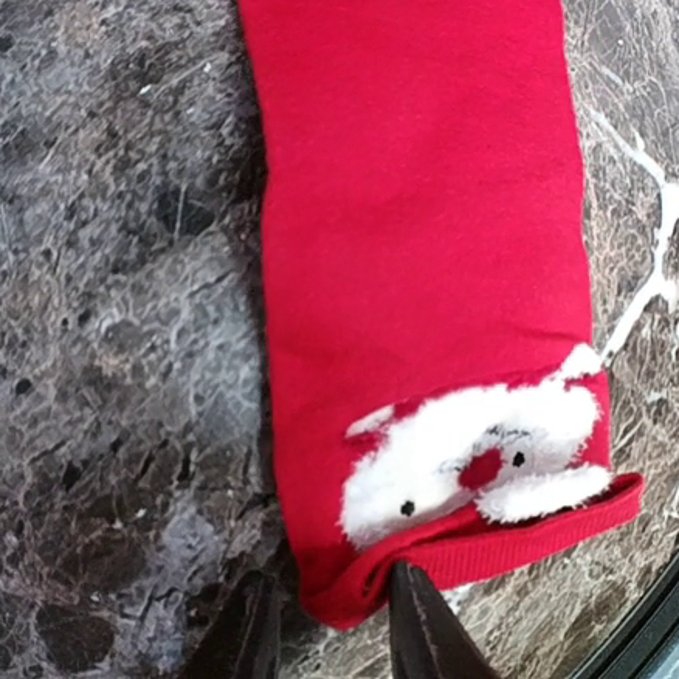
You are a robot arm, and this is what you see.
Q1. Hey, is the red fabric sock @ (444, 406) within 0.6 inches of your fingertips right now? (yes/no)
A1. no

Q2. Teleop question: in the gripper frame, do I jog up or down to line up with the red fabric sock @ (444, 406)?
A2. up

